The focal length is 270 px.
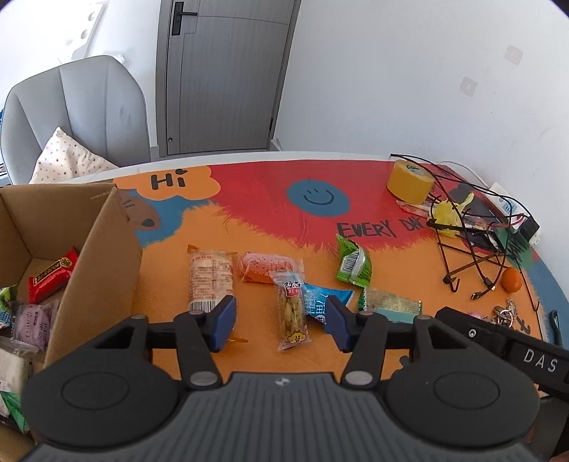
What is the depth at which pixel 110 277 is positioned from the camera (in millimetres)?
153

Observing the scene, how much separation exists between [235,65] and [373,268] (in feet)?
5.616

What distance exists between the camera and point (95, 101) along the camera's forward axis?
56.5 cm

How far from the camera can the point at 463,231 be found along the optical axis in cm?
39.8

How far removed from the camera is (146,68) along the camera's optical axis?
1249 millimetres

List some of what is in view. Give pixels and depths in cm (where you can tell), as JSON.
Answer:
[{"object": "clear nut packet", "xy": [292, 309]}, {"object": "blue packet", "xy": [322, 297]}, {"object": "long biscuit packet", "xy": [211, 279], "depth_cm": 22.3}, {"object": "cardboard box", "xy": [100, 256], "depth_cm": 14.2}, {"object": "grey chair", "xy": [78, 110], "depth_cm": 54.1}, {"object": "red bar", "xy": [53, 272]}]

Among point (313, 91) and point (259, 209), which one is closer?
point (259, 209)

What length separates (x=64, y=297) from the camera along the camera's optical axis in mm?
103

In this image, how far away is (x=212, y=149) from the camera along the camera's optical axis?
1.873 metres

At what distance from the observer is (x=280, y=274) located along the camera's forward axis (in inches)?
8.73

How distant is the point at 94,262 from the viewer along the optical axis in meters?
0.134

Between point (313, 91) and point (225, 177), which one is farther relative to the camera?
point (313, 91)

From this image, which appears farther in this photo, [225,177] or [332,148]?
[332,148]

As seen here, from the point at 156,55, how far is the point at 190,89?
34.8 centimetres

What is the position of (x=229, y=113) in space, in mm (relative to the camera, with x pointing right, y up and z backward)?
(-363, 892, -1714)

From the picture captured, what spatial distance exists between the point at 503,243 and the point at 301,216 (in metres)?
0.450

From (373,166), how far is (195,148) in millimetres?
1626

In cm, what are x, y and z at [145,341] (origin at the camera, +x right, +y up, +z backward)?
(-4.6, -3.5, -7.7)
